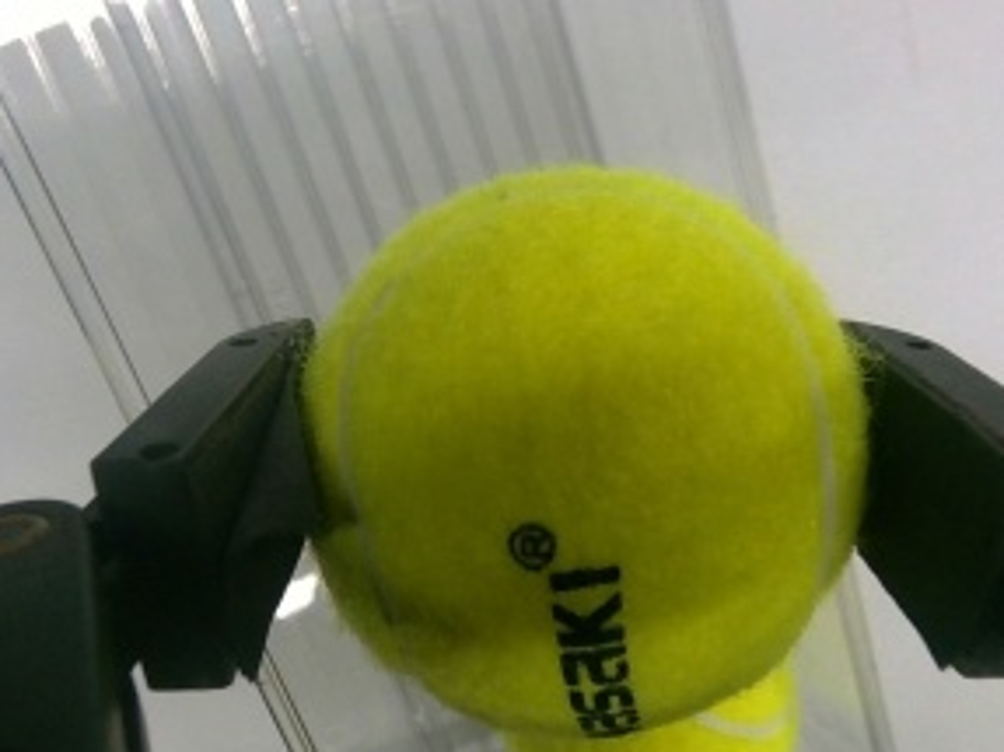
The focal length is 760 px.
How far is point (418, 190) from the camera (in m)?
0.17
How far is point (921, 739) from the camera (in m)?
0.24
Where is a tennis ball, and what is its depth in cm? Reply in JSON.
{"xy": [582, 393], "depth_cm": 7.1}
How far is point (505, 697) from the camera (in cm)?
8.2
